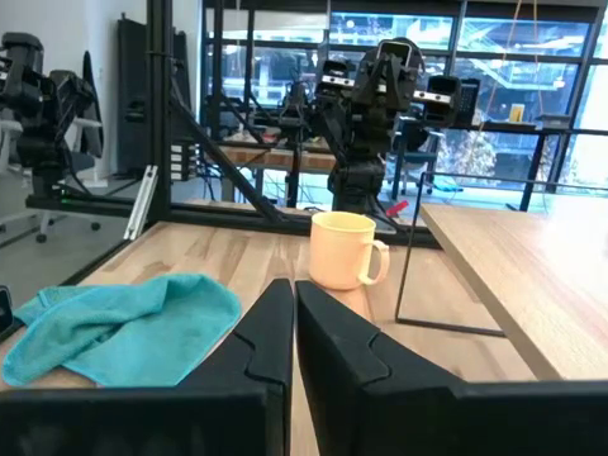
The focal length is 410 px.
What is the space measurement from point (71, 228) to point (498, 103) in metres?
4.26

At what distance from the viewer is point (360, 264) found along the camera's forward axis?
0.57 metres

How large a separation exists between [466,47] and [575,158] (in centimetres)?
161.3

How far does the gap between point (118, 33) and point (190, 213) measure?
434.7cm

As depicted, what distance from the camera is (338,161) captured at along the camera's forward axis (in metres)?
0.73

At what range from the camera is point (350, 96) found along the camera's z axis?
57.0 centimetres

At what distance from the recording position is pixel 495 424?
3.8cm

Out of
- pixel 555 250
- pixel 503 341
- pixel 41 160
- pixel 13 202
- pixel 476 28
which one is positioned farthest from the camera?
pixel 476 28

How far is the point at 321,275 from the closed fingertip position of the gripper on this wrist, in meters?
0.47

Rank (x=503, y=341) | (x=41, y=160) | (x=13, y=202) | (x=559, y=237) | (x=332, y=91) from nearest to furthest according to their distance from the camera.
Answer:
(x=559, y=237) < (x=503, y=341) < (x=332, y=91) < (x=41, y=160) < (x=13, y=202)

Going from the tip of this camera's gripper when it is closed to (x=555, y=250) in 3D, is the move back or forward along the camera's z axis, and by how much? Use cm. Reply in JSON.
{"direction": "forward", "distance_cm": 23.6}

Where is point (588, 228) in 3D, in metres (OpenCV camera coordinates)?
(0.269, 0.001, 0.418)

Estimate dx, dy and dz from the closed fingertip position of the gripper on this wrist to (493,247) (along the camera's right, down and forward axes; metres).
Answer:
(0.148, -0.002, 0.230)

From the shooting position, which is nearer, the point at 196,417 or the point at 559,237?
the point at 196,417

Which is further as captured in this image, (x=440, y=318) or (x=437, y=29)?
(x=437, y=29)

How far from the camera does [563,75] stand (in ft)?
14.39

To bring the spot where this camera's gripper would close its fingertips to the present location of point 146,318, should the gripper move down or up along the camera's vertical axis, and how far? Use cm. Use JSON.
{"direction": "down", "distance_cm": 7.8}

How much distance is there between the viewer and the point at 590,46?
4336 millimetres

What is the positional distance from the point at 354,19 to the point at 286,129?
10.869 feet

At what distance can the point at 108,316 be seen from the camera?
1.299ft

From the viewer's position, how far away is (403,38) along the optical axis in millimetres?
579

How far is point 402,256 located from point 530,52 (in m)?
4.57

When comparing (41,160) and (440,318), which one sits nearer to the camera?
(440,318)

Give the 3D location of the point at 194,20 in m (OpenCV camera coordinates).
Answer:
(-1.148, -2.166, 4.193)

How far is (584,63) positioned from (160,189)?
4963mm

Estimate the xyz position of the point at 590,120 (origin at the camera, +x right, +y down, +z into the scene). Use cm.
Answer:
(289.5, -108.8, 445.5)

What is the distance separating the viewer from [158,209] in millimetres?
769
